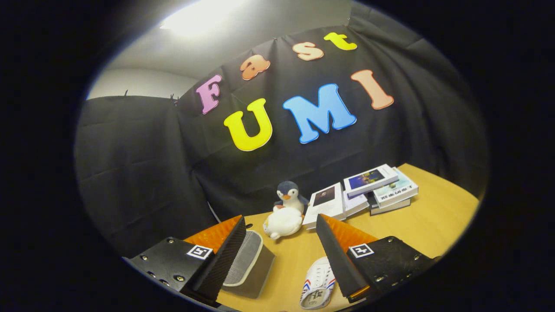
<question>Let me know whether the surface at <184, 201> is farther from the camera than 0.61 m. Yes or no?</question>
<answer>Yes</answer>
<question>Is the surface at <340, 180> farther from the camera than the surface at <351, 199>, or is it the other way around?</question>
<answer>surface at <340, 180></answer>
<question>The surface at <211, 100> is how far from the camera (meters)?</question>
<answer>0.931</answer>
